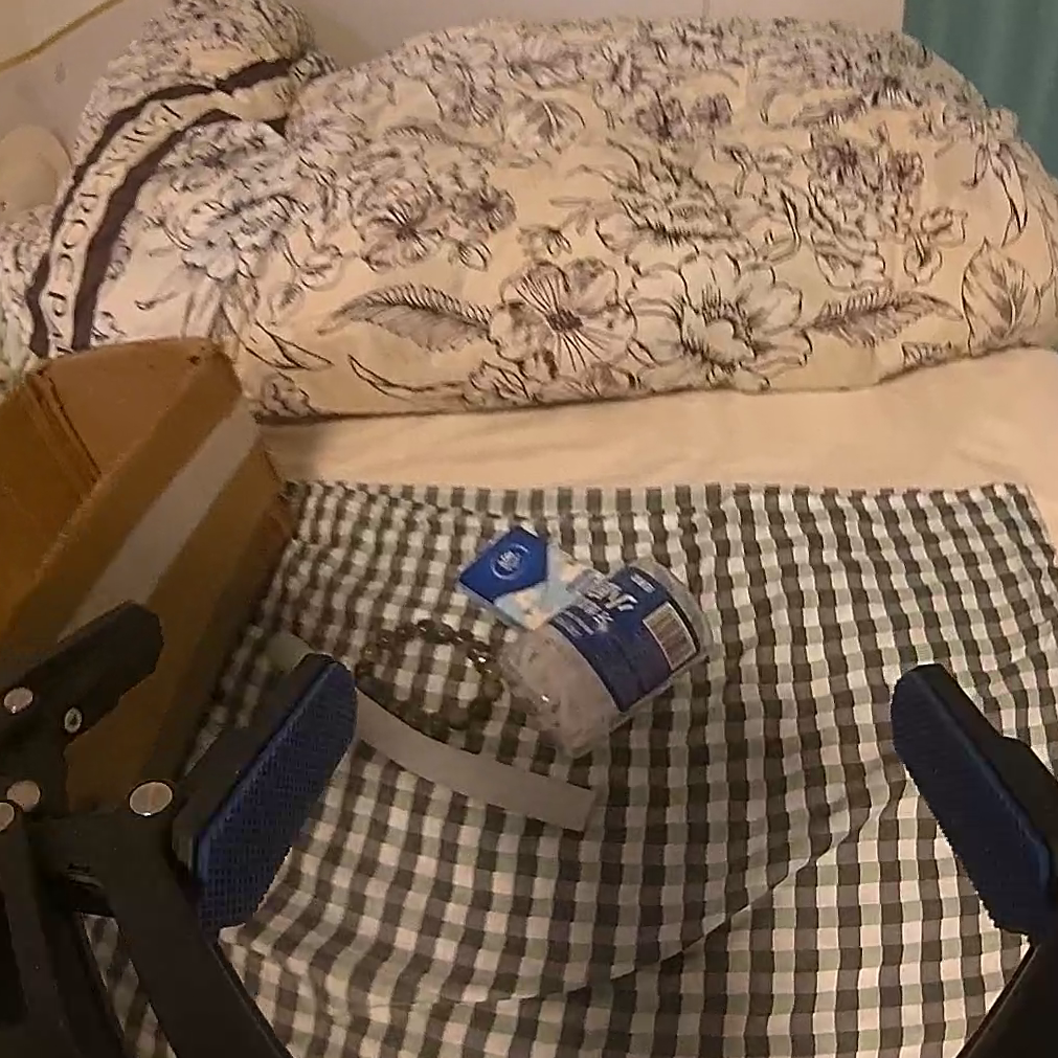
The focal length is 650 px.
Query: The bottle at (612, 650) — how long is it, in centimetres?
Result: approximately 9.0 centimeters
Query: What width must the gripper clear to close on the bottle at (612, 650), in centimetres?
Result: approximately 5.5 centimeters
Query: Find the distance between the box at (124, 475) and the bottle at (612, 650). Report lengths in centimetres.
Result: approximately 24.5 centimeters
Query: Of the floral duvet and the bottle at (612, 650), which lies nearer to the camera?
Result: the bottle
